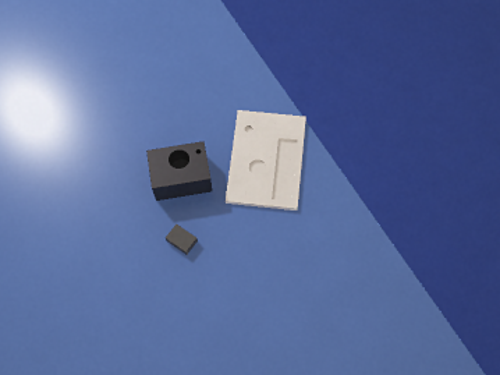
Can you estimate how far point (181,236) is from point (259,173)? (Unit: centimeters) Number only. 17.4
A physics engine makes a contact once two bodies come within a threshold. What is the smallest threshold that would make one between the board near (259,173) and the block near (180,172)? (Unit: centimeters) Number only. 2.4
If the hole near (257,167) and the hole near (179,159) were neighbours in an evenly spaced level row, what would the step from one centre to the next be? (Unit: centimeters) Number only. 12.9
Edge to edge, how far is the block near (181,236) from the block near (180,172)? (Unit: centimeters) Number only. 5.3
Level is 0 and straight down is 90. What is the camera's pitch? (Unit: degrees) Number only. 65
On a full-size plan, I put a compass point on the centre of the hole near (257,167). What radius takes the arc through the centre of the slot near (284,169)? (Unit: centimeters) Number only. 4.6
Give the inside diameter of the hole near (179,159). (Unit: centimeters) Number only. 3.5
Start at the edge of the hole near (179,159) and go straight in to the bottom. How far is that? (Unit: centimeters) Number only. 3.3
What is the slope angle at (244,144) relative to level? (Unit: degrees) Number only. 0
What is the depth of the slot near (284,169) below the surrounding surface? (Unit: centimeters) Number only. 0.6
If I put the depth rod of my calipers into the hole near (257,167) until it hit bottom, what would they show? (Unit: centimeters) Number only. 0.5
